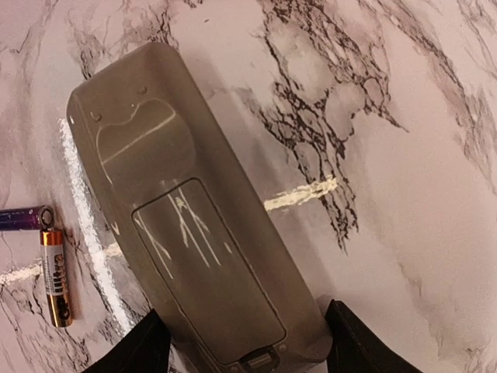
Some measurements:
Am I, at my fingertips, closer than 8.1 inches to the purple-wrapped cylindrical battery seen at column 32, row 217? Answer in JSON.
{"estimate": true}
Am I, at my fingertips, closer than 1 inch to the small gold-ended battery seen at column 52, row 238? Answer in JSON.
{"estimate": false}
